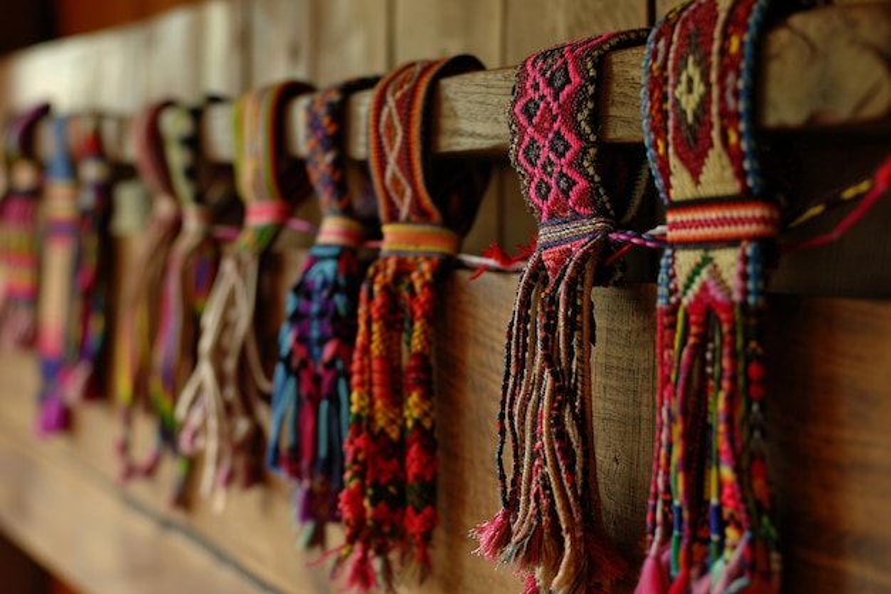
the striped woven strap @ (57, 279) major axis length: 220 mm
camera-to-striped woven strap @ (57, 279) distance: 1062 mm
